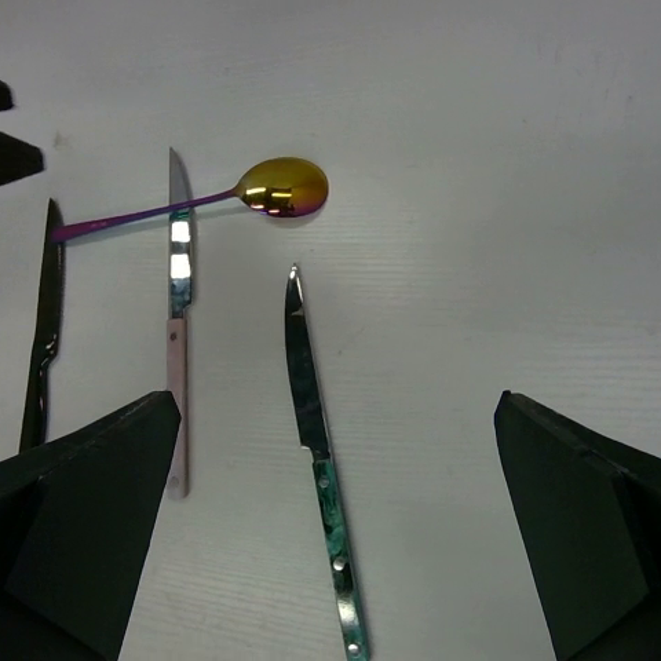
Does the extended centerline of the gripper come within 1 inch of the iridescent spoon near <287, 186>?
no

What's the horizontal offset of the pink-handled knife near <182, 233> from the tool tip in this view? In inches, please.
4 inches left

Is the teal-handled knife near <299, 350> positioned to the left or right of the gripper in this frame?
left

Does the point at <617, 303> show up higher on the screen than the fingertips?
yes

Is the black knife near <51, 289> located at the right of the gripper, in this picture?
no

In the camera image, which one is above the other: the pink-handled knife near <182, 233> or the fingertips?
the pink-handled knife near <182, 233>

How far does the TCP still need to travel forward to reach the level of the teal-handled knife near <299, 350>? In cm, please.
12 centimetres

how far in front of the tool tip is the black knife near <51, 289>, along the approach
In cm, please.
19 centimetres

